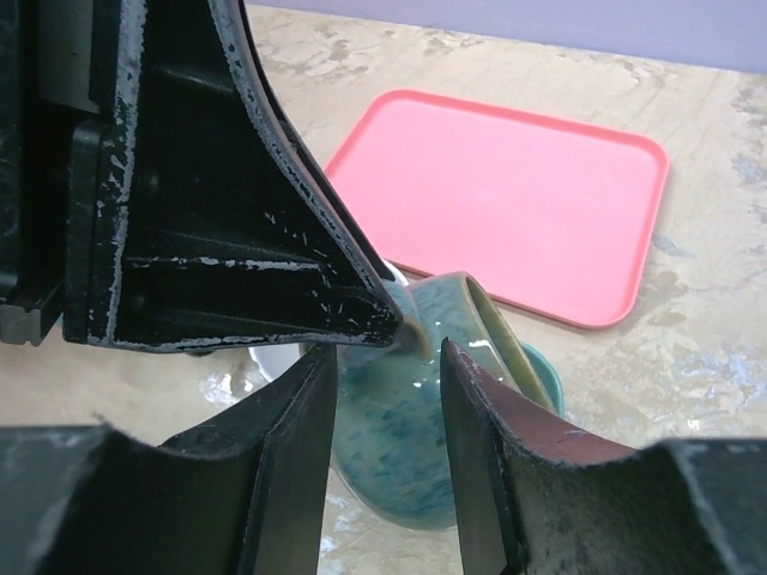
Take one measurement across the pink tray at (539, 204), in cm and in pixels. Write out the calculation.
True size: about 30.8 cm
Edge pixels: (331, 161), (648, 240)
Size in pixels = sqrt((648 - 331)^2 + (240 - 161)^2) = 327 px
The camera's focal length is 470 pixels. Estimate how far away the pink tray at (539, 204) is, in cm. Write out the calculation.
Distance from the camera = focal length * true size / size in pixels = 470 * 30.8 / 327 = 44.3 cm
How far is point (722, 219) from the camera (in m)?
0.404
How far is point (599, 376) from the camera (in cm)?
34.6
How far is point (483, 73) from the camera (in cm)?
54.5
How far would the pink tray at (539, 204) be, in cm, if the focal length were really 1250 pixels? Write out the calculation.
Distance from the camera = focal length * true size / size in pixels = 1250 * 30.8 / 327 = 117.7 cm
